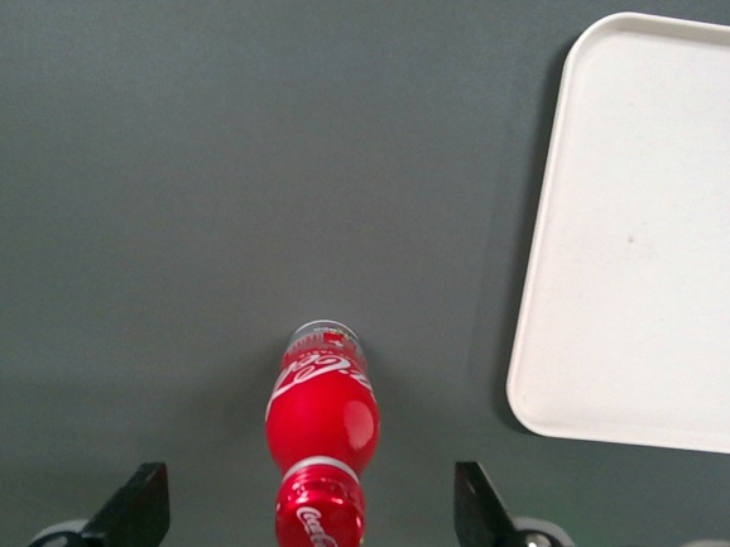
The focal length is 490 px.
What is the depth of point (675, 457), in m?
0.351
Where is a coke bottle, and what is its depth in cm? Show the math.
Location: (321, 409)
Endpoints: (269, 444), (375, 444)
Size in the image = 375 - 269 = 106 px
True size ≈ 4.3 cm
Distance from the camera = focal length × true size / size in the image = 490 × 4.3 / 106 = 19.9 cm
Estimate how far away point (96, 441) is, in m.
0.324
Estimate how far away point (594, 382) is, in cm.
33.5
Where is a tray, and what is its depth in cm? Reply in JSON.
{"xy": [624, 356], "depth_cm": 33.2}
